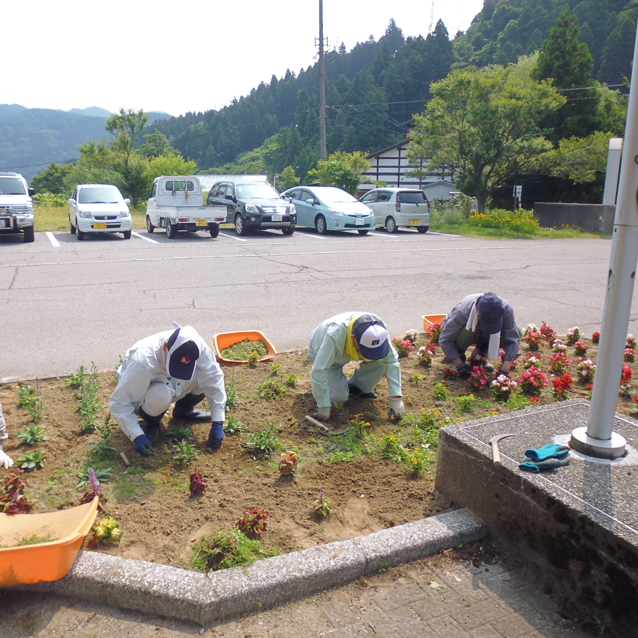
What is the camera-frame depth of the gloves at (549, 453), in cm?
296.6
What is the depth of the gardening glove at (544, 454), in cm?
296.6
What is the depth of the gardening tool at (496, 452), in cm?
284.0
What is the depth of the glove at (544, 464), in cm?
267.2
